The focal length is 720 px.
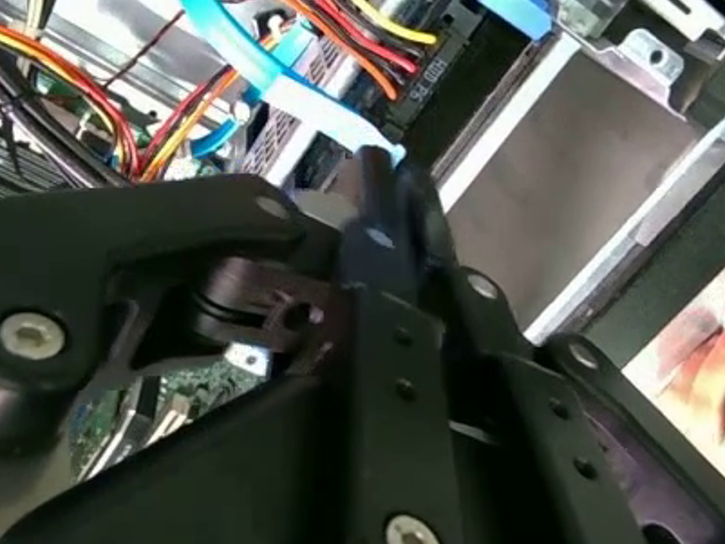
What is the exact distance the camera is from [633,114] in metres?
0.227

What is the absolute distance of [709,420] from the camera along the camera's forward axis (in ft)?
1.344

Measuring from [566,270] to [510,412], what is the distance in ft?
0.357

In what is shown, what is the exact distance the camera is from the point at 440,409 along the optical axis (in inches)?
3.34

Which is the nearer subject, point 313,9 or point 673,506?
point 673,506

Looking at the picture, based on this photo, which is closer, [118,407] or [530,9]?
[530,9]

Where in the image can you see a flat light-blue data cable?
[234,26]

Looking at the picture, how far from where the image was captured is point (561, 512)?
0.251ft

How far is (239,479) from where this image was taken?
73 mm

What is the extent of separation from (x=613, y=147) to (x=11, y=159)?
23.0cm

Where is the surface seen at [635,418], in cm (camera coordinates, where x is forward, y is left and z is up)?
(10.8, -4.1, -2.2)

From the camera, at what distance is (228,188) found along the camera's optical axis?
0.111 m

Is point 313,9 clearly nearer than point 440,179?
Yes

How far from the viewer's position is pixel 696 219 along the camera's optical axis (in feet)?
0.569

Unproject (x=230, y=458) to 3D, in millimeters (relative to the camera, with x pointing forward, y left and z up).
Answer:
(75, 14, -19)

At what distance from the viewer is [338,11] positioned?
0.158 metres

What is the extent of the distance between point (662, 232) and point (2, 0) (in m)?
0.266

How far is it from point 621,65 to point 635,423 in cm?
10.3
